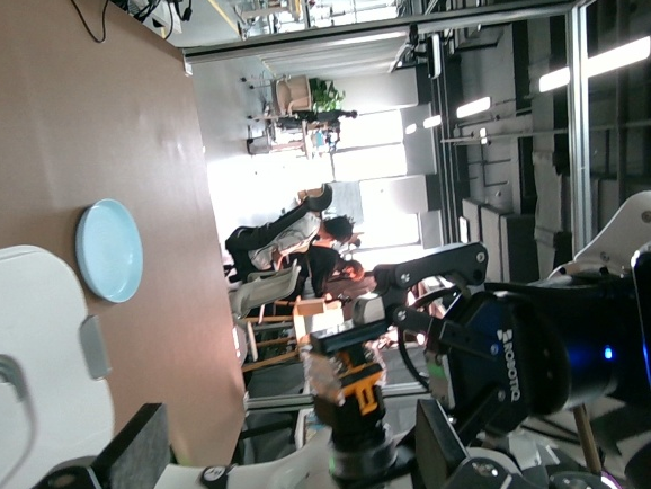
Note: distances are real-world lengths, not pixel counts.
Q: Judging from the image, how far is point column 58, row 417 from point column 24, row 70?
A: 511 millimeters
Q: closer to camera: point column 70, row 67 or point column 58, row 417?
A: point column 58, row 417
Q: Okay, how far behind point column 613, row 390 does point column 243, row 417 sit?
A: 1264 millimeters
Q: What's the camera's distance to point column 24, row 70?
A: 624 millimeters
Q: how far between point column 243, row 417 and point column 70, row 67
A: 1206 millimeters
